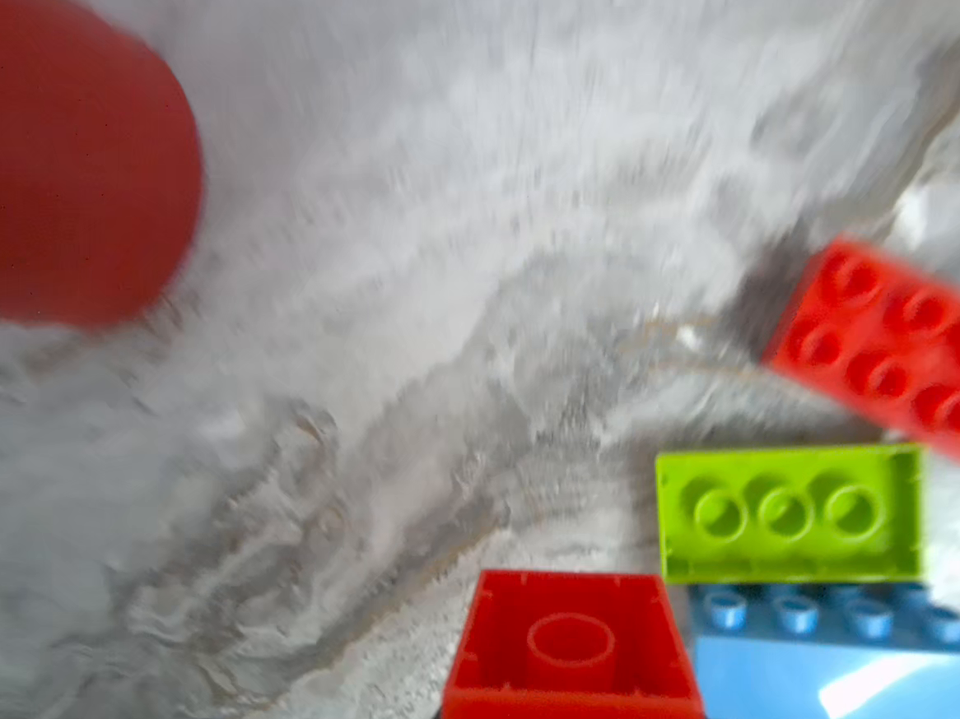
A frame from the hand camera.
- With a dark bar growing down from the image's top, would the lime green oblong brick @ (763, 516) stay uncovered longer than the blue lego @ (845, 656)?
- no
- If each object's y is its pixel distance from the top edge of the image, which is farther from zero, the lime green oblong brick @ (763, 516) or the blue lego @ (845, 656)?
- the blue lego
- Would the lime green oblong brick @ (763, 516) mostly fit inside a crop of the image's right half?
- yes
- Suppose a sheet of paper hides the photo's right half. Would most of the lime green oblong brick @ (763, 516) be hidden?
- yes
- If the camera turned away from the blue lego @ (845, 656) by mistake, from which edge of the view would the blue lego @ (845, 656) leave, left or right?
- right
